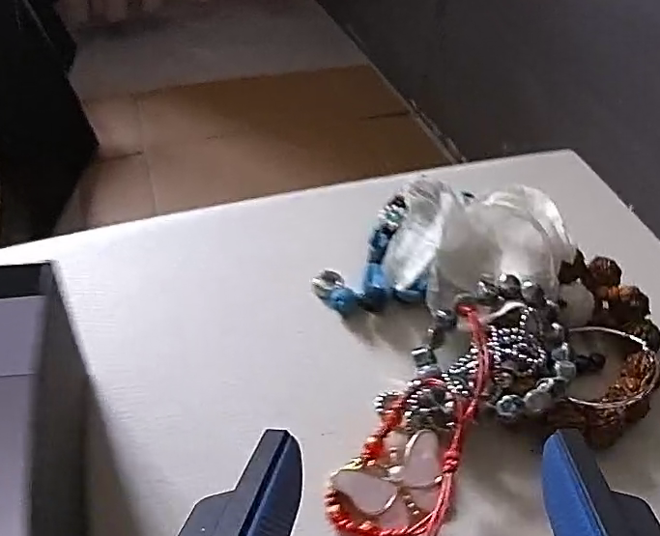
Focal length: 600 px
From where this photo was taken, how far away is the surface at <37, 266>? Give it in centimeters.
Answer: 18 centimeters
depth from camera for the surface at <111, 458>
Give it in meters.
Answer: 0.19 meters
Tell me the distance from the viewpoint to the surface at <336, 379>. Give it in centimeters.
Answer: 23 centimeters
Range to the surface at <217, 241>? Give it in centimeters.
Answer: 27 centimeters
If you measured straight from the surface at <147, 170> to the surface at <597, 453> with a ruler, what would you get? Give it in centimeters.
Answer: 96 centimeters
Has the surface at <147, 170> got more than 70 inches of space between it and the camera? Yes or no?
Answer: no
